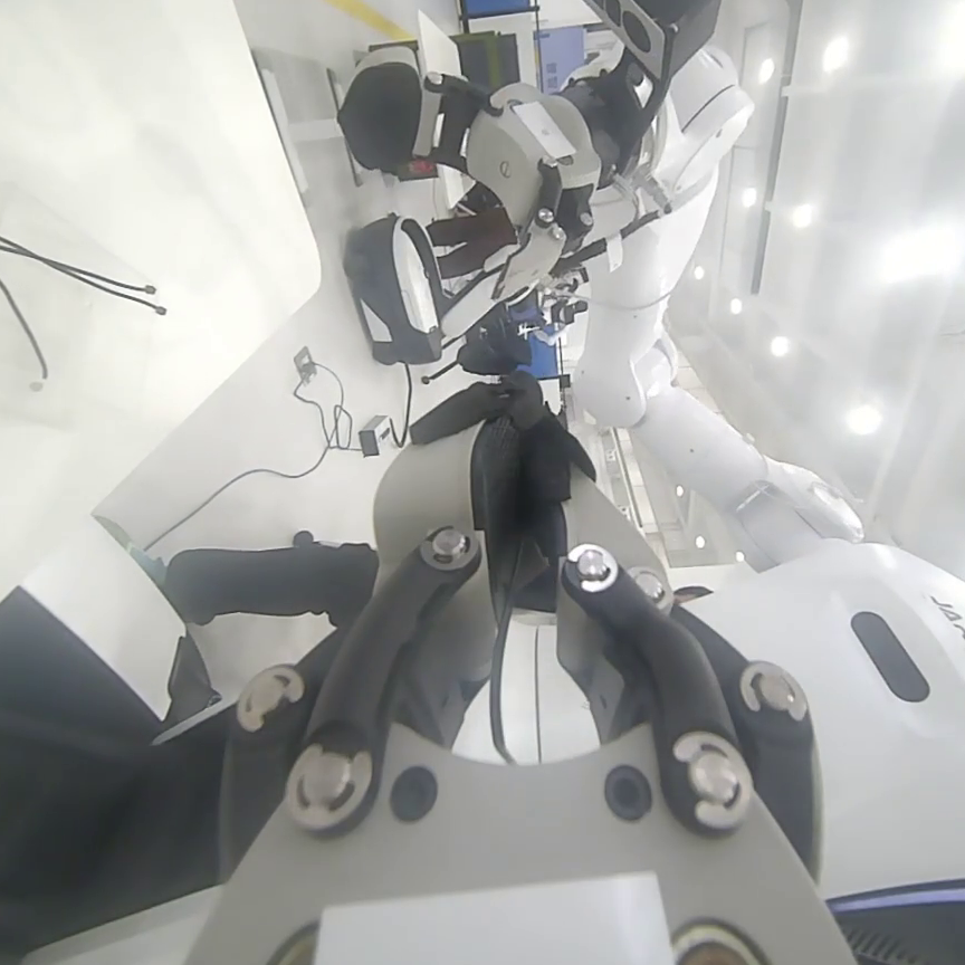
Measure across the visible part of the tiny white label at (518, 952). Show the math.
Actual size: about 3.5 cm
Edges: (316, 952), (671, 952)
Apparent size = 671 - 316 = 355 px
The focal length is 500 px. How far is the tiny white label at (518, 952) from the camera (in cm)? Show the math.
Distance from the camera = focal length * actual size / apparent size = 500 * 3.5 / 355 = 4.9 cm
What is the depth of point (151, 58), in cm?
39.1
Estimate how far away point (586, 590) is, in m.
0.089
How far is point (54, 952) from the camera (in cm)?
45.2
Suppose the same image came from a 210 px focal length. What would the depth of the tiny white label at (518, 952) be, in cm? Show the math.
Distance from the camera = focal length * actual size / apparent size = 210 * 3.5 / 355 = 2.1 cm
